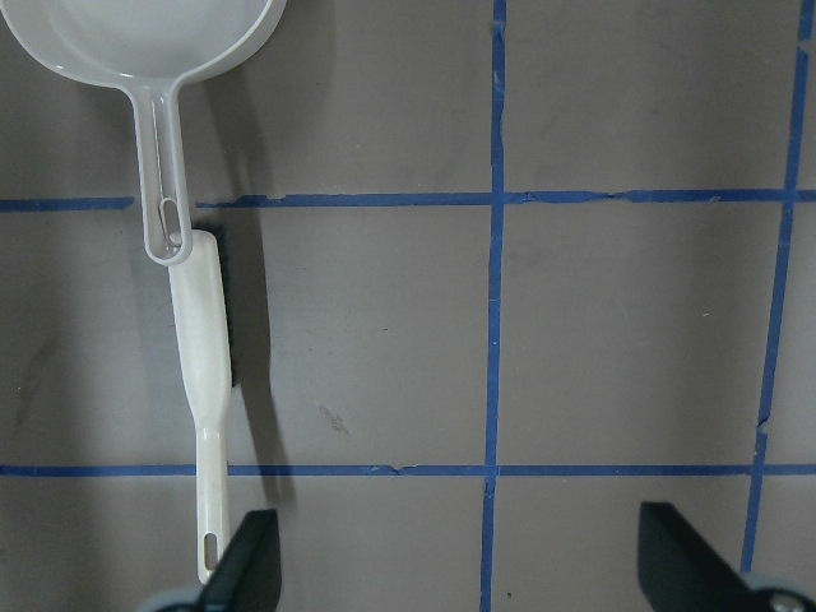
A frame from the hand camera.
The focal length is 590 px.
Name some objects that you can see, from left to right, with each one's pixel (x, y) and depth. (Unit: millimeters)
white plastic dustpan: [147, 50]; 475 mm
white plastic brush: [195, 283]; 454 mm

